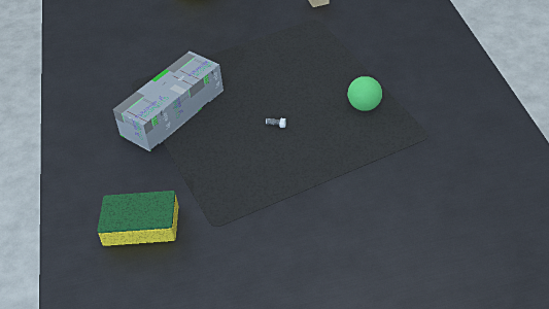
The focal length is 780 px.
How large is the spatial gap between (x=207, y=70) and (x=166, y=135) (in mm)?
129

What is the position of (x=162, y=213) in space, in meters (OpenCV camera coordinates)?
(-0.159, 0.084, 1.120)

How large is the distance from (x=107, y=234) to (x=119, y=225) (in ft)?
0.071

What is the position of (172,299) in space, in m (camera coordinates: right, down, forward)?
(-0.136, 0.193, 1.057)

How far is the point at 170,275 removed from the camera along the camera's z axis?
1085 millimetres

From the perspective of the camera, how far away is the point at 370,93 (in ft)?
4.105

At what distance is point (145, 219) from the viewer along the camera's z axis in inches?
43.85

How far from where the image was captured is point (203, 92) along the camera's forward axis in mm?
1310

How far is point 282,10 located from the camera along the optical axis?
1518 mm

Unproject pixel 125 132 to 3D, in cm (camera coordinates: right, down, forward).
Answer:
(-24.2, -3.6, 127.4)

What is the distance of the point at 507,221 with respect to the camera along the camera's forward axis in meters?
1.103

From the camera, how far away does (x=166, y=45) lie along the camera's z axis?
146.3 cm

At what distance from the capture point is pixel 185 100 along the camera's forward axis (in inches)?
50.41

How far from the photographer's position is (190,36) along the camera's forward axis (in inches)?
58.23
